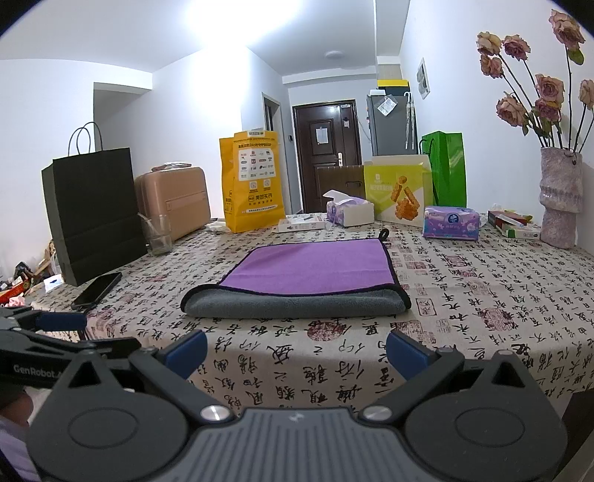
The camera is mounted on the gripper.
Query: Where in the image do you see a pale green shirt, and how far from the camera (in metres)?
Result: no pale green shirt in this image
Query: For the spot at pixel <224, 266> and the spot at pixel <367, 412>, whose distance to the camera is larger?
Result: spot at pixel <224, 266>
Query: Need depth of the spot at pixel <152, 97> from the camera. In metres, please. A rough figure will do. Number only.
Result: 2.9
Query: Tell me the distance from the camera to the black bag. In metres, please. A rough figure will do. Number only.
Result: 0.6
